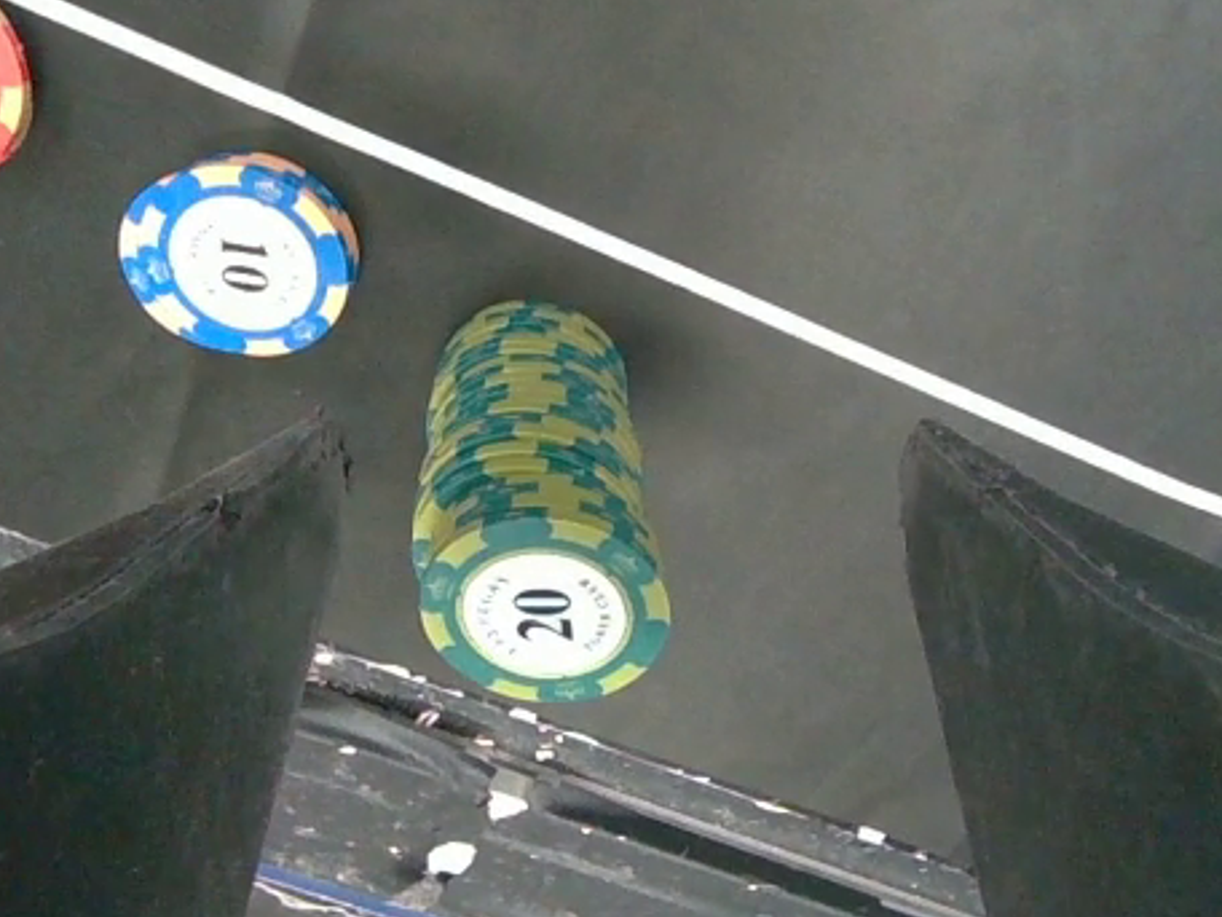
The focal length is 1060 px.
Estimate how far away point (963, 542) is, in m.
0.120
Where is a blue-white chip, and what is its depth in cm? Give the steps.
Location: (237, 242)
Edges: (121, 254), (357, 254)
Size in pixels = 357 - 121 = 236 px
Physical size ≈ 4.8 cm
Distance = focal length * physical size / size in pixels = 1060 * 4.8 / 236 = 21.6 cm
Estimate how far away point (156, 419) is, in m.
0.233
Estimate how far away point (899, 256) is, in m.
0.206
